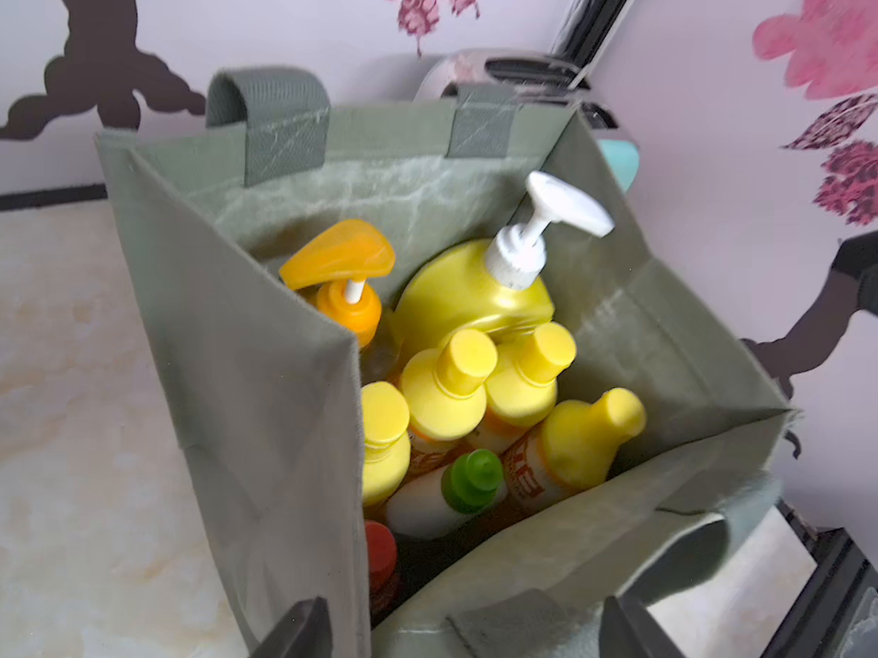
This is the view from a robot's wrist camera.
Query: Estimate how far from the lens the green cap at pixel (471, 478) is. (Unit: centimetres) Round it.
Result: 27cm
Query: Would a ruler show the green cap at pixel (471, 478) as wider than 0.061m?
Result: No
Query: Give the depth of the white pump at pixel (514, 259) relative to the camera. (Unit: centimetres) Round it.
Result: 30cm
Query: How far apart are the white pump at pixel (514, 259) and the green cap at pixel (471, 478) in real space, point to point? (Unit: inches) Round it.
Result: 5in
